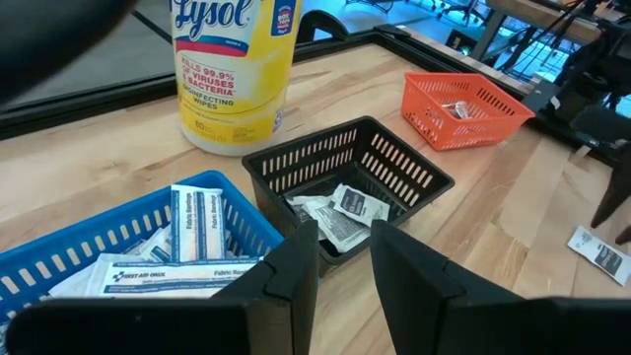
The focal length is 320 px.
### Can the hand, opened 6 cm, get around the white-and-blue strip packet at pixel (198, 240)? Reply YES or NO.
YES

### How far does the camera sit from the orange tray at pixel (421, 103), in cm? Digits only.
42.6

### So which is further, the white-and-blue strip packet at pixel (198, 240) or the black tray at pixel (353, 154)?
black tray

